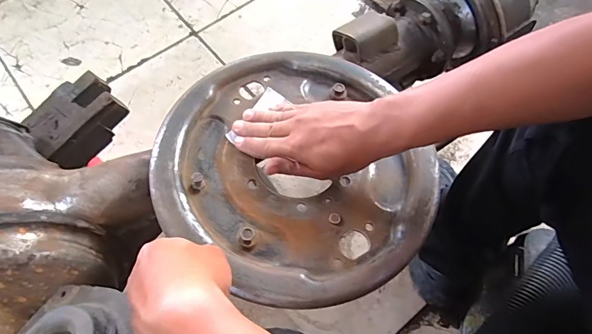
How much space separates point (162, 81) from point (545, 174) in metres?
0.782

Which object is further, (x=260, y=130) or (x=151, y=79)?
(x=151, y=79)

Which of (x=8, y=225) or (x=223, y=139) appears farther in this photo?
(x=223, y=139)

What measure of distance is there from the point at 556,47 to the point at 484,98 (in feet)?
0.202

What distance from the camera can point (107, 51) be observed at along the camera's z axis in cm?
93.2

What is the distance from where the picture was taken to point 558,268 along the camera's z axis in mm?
504

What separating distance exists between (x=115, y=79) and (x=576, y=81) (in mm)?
887

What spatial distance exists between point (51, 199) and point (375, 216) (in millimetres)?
323

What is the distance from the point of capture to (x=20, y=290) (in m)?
0.359

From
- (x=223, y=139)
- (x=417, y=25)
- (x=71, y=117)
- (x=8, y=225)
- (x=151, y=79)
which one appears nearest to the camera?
(x=8, y=225)

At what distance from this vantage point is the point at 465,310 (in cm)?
65.7

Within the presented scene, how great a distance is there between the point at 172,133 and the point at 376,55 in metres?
0.283

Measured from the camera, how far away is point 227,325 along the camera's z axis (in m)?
0.224

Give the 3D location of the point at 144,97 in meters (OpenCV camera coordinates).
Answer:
(-0.342, -0.157, 0.884)

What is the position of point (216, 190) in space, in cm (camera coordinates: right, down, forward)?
(-8.3, 2.5, 40.9)

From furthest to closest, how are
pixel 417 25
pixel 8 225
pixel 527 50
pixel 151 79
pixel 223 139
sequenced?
pixel 151 79 > pixel 417 25 > pixel 223 139 > pixel 8 225 > pixel 527 50

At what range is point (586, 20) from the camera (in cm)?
30.1

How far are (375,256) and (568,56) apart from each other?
8.97 inches

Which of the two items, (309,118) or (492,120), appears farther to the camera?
(309,118)

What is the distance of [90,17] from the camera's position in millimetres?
970

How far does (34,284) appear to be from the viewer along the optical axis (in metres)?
0.365

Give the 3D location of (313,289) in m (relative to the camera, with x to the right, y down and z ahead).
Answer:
(0.016, 0.110, 0.351)

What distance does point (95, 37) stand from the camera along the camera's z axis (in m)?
0.946
